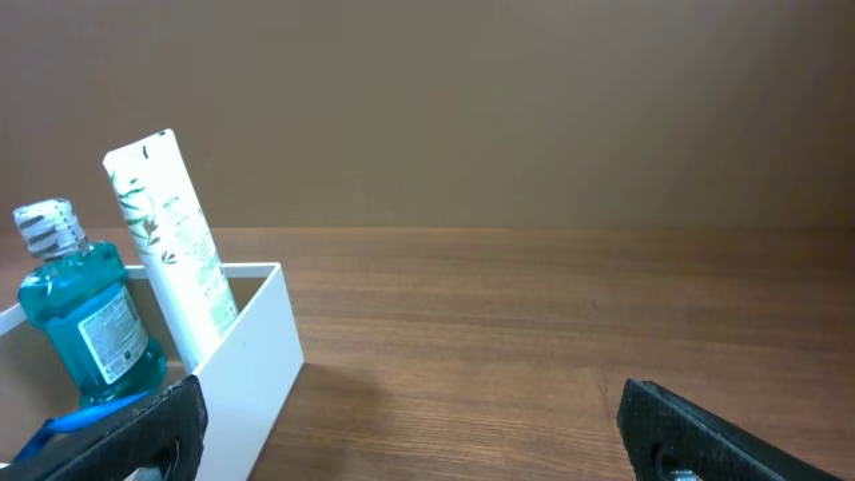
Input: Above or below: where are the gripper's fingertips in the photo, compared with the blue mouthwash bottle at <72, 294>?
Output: Below.
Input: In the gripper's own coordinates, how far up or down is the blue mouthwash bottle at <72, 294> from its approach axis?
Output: Down 8.4 centimetres.
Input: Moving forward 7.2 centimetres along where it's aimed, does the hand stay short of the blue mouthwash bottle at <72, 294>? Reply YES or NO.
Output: YES.
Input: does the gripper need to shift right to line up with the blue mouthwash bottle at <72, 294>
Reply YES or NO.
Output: NO.
